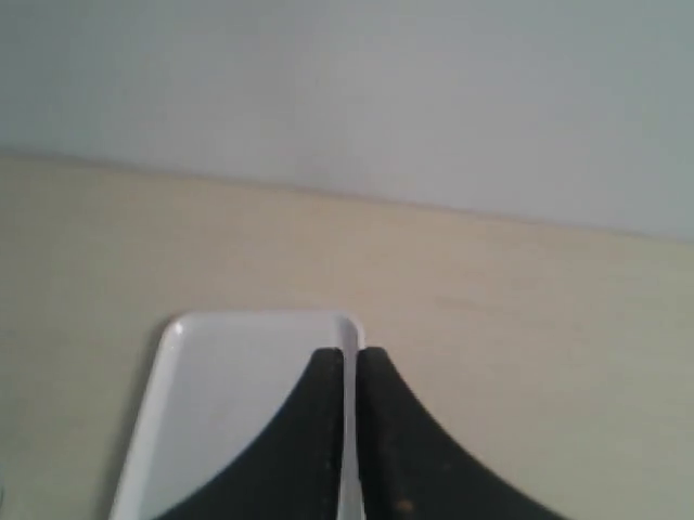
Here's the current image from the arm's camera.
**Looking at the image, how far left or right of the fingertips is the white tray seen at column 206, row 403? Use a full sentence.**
In the left-right direction, the white tray seen at column 206, row 403 is displaced from the claw by 0.12 meters left.

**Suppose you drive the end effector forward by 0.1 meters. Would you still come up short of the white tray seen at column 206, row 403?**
yes

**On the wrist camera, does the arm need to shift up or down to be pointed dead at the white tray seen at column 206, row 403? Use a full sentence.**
The gripper, to aim squarely at the white tray seen at column 206, row 403, must move in the image down.

